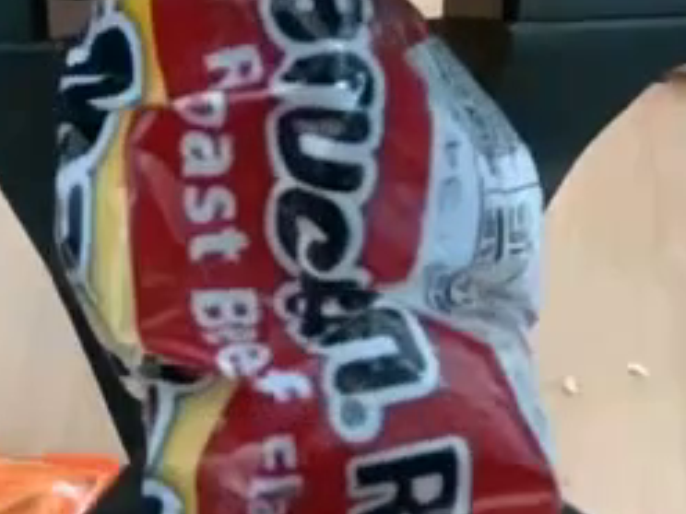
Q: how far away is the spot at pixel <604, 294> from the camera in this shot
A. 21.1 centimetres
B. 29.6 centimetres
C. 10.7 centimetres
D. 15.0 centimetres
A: B. 29.6 centimetres
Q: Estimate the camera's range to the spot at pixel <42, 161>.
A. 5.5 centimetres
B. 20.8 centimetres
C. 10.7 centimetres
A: C. 10.7 centimetres
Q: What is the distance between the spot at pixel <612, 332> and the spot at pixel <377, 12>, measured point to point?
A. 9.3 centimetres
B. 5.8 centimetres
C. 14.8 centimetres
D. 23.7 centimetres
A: D. 23.7 centimetres
